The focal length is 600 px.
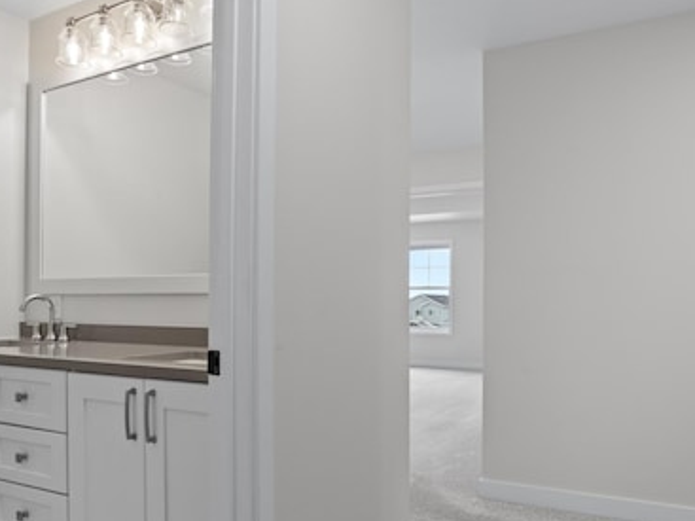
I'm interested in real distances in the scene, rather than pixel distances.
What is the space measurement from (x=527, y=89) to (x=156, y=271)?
6.71 ft

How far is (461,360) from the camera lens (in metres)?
8.65

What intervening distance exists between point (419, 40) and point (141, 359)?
2.17 metres

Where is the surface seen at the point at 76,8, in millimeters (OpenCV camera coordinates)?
(-1195, -1108, 2796)

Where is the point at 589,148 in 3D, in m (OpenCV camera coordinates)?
(1.19, -0.54, 2.95)

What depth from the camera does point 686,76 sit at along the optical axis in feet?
8.99

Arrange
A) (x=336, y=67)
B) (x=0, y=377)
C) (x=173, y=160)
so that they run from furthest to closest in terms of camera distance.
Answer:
1. (x=173, y=160)
2. (x=0, y=377)
3. (x=336, y=67)

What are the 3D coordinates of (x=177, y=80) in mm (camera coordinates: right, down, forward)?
(-695, -731, 2553)

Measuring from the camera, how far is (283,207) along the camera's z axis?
1426mm

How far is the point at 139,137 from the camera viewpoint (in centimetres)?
266

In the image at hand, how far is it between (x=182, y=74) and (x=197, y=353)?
1.14 m

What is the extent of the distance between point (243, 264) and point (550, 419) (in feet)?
7.19

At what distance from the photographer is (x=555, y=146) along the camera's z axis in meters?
3.04

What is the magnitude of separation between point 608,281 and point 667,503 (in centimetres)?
105

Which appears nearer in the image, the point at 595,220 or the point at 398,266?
the point at 398,266

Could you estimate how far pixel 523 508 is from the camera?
289 cm

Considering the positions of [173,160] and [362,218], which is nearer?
[362,218]

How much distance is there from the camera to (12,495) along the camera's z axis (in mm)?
1904

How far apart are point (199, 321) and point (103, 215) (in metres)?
0.76

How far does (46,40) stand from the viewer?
2.89 m

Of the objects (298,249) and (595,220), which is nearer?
(298,249)

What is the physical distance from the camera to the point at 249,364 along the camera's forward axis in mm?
1310

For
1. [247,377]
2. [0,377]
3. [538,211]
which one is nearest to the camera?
[247,377]
